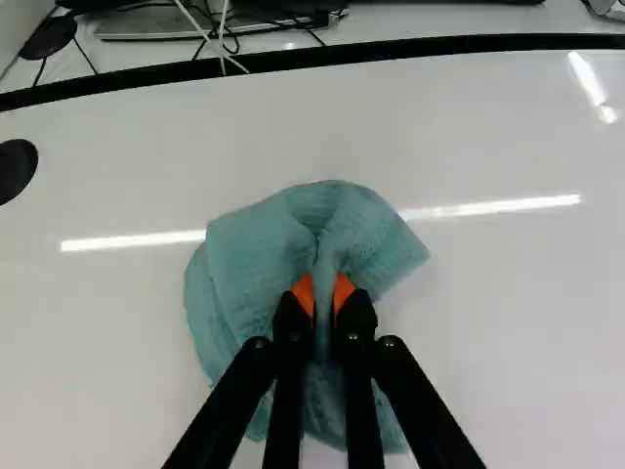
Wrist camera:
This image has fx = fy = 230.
Q: Of the two, the surface at [459, 267] and the surface at [561, 12], which one is farther back?
A) the surface at [459, 267] B) the surface at [561, 12]
A: B) the surface at [561, 12]
Q: I'd like the distance from the camera to the surface at [473, 56].
A) 8.1 inches B) 11.4 inches
A: B) 11.4 inches
Q: What is the depth value of the surface at [63, 333]?
A) 7.7 inches B) 3.8 inches C) 15.5 inches D) 31.3 inches
A: A) 7.7 inches
Q: How far does the surface at [477, 125] lie from the point of view of this shot?
A) 5.3 inches B) 10.2 inches C) 2.7 inches
A: B) 10.2 inches
Q: Distance of the surface at [190, 172] from camera < 7 inches?
A) No B) Yes
A: A) No
Q: In this picture, how far from the camera is the surface at [162, 252]?
A) 5.1 inches B) 8.5 inches
A: B) 8.5 inches
Q: How far is it from the surface at [459, 267] over to the surface at [473, 56]?
A) 23.3 inches B) 11.0 inches C) 49.5 inches
A: B) 11.0 inches
